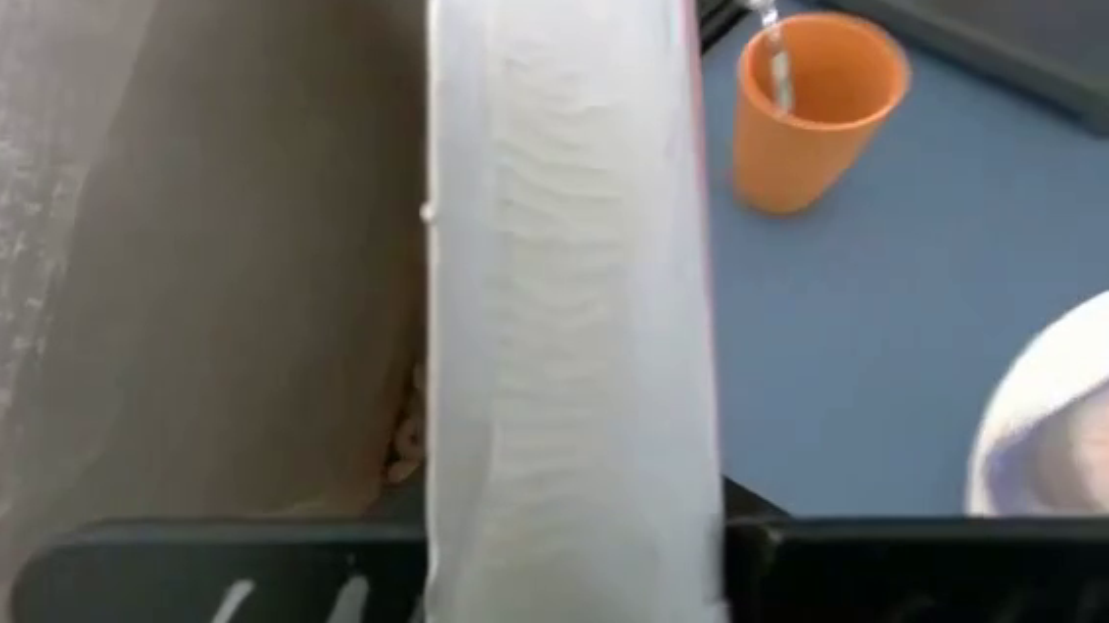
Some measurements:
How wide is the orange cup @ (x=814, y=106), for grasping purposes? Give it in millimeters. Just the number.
81
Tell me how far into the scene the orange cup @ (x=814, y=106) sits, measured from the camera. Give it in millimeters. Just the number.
372
